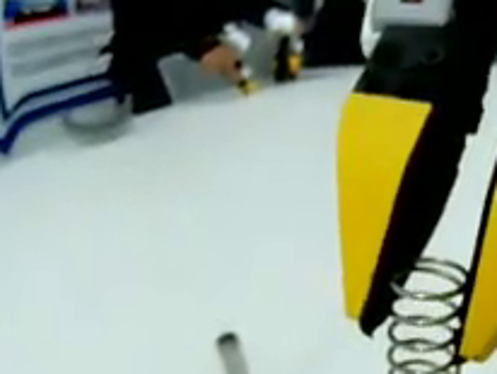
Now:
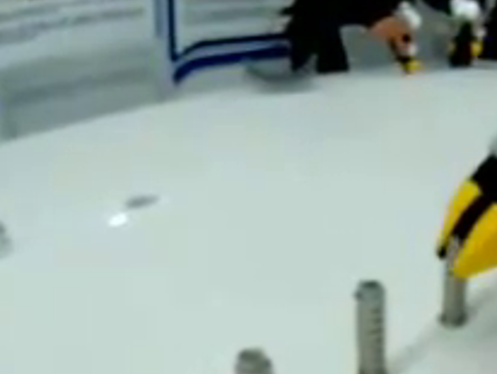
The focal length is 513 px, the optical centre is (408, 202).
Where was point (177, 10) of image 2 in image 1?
[2, 65]
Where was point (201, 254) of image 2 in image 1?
[2, 371]
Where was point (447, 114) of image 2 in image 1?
[266, 140]
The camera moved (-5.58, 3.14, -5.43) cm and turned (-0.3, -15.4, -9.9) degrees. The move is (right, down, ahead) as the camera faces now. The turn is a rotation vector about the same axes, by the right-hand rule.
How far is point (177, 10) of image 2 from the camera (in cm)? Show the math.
In image 1: (2, 65)
Lens distortion: too large to triangulate
Estimated depth ≈ 205.3 cm
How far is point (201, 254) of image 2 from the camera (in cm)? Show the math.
In image 1: (2, 371)
Lens distortion: too large to triangulate
Estimated depth ≈ 38.4 cm
